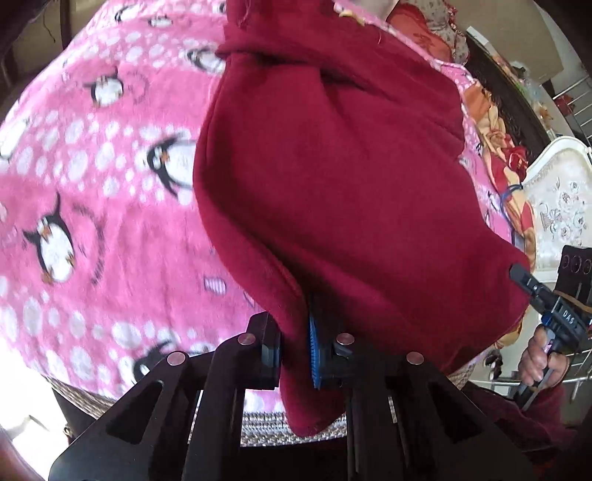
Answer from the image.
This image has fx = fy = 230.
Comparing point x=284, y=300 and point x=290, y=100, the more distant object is point x=290, y=100.
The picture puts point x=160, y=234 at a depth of 12 cm.
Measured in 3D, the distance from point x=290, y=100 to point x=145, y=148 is 13 cm.
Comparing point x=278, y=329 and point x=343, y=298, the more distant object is point x=343, y=298.
